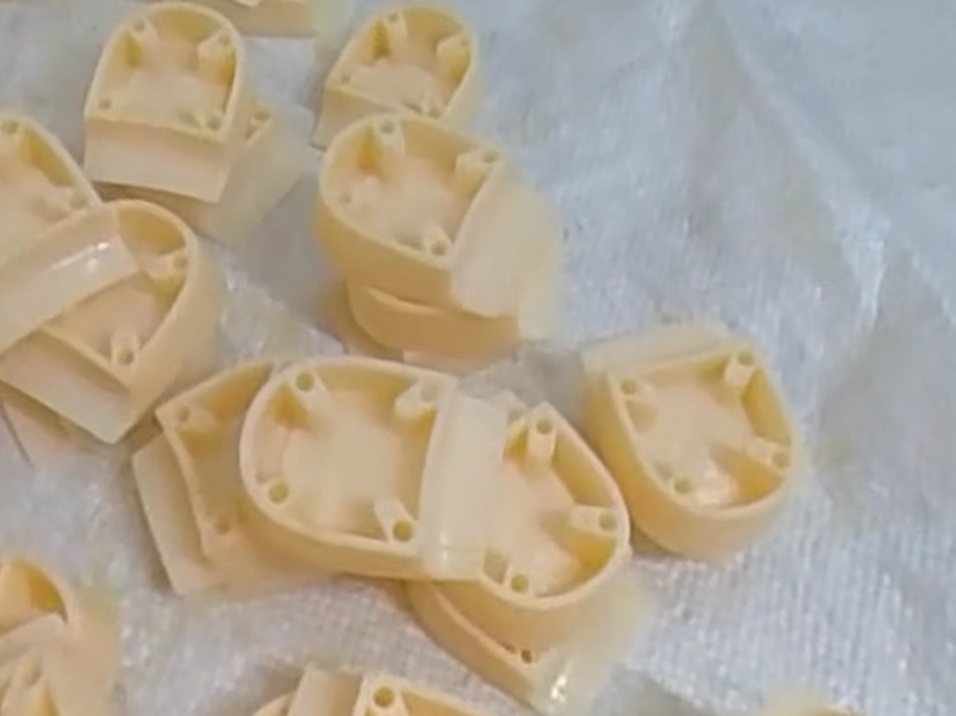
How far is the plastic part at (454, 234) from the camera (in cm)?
35.7
